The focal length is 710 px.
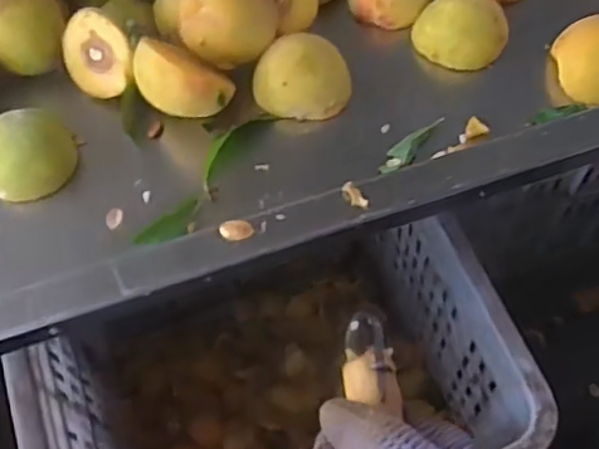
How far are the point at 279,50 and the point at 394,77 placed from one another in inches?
3.80

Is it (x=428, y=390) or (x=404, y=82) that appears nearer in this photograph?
(x=404, y=82)

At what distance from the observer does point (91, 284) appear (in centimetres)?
37.9

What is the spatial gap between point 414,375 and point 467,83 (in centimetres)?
36.4

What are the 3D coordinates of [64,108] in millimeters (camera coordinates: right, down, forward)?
(-170, -84, 536)

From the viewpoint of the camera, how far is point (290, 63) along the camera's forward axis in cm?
47.0

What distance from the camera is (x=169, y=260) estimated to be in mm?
384

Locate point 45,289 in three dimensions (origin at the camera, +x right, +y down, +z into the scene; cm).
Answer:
(-13.0, 3.4, 37.9)

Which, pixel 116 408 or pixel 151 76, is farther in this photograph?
pixel 116 408

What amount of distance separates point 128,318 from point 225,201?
1.217ft

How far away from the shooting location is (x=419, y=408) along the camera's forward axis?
2.393ft

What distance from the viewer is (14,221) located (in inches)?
18.30

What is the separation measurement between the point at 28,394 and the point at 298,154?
10.39 inches

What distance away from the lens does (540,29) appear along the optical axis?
0.53 metres

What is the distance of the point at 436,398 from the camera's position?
74.7 cm

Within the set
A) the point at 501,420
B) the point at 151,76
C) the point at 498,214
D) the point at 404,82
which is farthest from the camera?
the point at 498,214

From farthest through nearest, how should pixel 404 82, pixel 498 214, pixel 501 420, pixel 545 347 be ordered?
pixel 545 347
pixel 498 214
pixel 501 420
pixel 404 82

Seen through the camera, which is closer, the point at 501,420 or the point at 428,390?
the point at 501,420

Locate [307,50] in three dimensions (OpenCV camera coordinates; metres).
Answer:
(0.006, -0.114, 0.470)

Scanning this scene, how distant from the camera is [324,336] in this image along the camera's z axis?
2.630ft

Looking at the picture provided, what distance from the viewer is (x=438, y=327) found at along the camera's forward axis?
2.179 ft

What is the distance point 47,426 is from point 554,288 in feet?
1.86

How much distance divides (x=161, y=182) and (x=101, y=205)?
40mm
